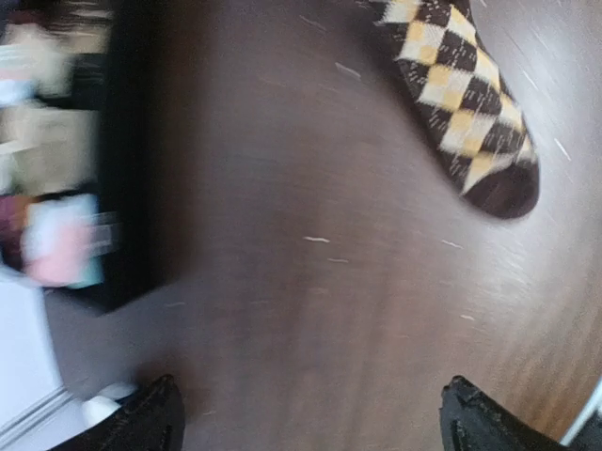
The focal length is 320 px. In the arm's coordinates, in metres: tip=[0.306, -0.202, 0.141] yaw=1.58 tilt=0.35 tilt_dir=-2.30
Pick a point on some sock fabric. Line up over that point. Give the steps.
Sock fabric: at (471, 115)
Going straight down, the gripper lands at: (362, 275)
Gap right in the image ≈ 0.072 m
Gap up in the image ≈ 0.114 m
Image right, in the arm's axes = (cos(yaw), sin(yaw)) = (cos(1.58), sin(1.58)) = (-0.009, 1.000)
Image up, in the arm's axes = (-sin(yaw), cos(yaw)) = (-1.000, -0.009)
Move = gap right · image right + gap up · image up = 0.072 · (-0.009, 1.000) + 0.114 · (-1.000, -0.009) = (-0.115, 0.071) m
Target = tip + move = (0.306, -0.202) + (-0.115, 0.071) = (0.191, -0.131) m
Length of the move = √((-0.115)² + 0.071²) = 0.135 m
Lined up before moving (within 0.02 m)? 0.135 ≥ 0.02, so no
